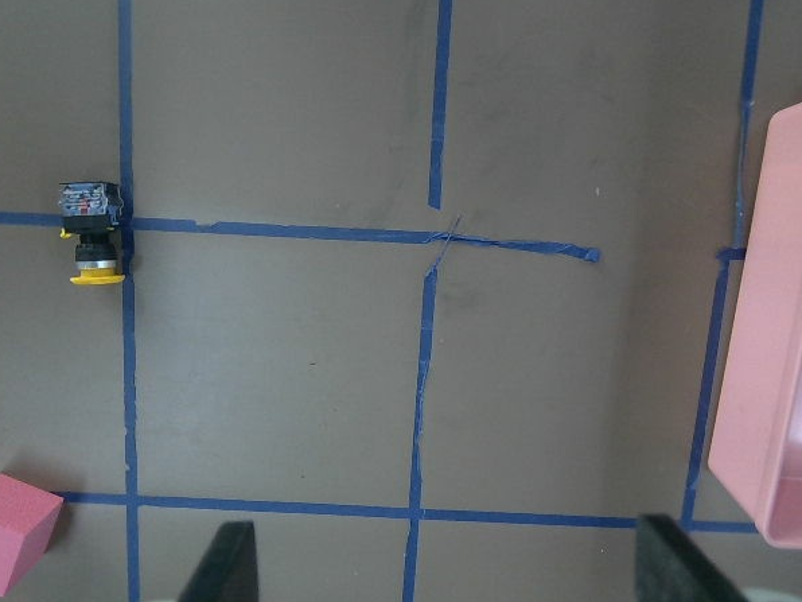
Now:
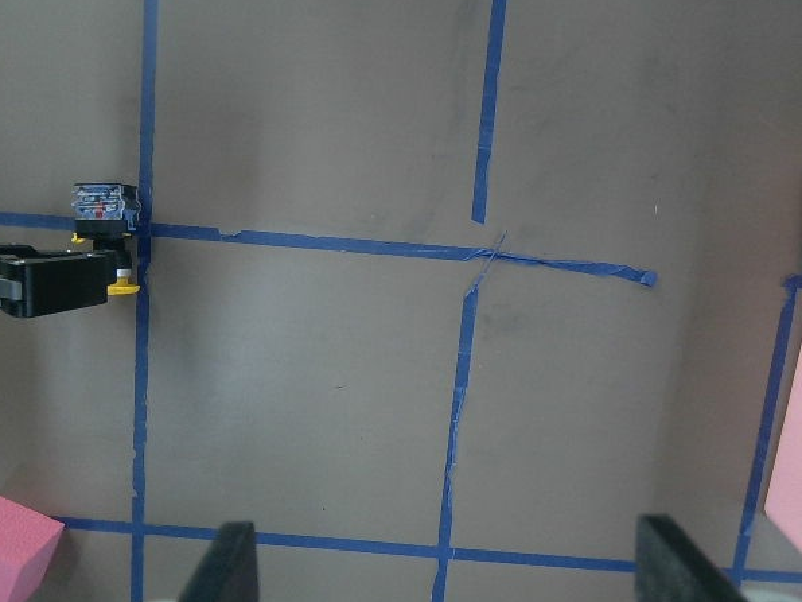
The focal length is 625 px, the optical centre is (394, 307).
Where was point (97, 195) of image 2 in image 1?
[81, 193]
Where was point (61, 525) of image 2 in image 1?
[60, 499]
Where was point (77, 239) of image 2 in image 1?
[65, 234]
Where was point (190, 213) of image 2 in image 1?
[169, 207]
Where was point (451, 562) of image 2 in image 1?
[422, 522]
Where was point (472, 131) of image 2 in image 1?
[426, 124]
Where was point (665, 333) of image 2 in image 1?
[610, 305]
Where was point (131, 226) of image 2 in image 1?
[114, 221]
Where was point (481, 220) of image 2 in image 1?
[436, 205]
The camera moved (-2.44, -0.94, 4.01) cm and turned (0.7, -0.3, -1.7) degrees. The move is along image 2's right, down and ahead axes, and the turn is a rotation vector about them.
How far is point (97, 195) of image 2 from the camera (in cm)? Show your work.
Same point in image 1: (81, 193)
Lens distortion: small
Without the rotation = (81, 193) rotated by (-0.7, 0.3, 1.7) degrees = (89, 192)
Parallax in x = 89 - 97 = -8 px, too small to triangulate
Estimated depth ~ 42.4 cm
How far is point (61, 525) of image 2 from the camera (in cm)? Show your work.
Same point in image 1: (60, 499)
Lens distortion: small
Without the rotation = (60, 499) rotated by (-0.7, 0.3, 1.7) degrees = (57, 497)
Parallax in y = 497 - 525 = -28 px
Pixels from centre = 497 - 307 = 190 px
Depth = (focal length * move down - pixels from centre * move ahead) / parallax = (625 * (-0.94) - 190 * 4.01) / (-28) = (-587.5 - 761.9) / (-28) = -1349.4 / (-28) = 48.2 cm
